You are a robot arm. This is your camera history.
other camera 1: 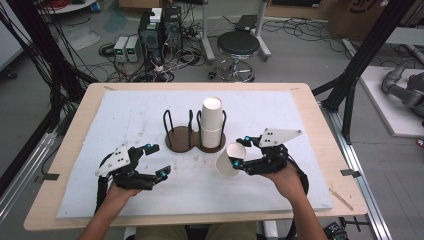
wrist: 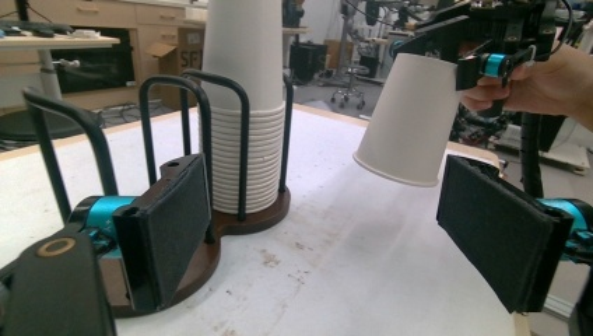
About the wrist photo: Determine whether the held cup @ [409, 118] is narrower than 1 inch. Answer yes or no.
no

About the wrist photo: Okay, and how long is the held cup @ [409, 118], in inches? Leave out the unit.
3.8

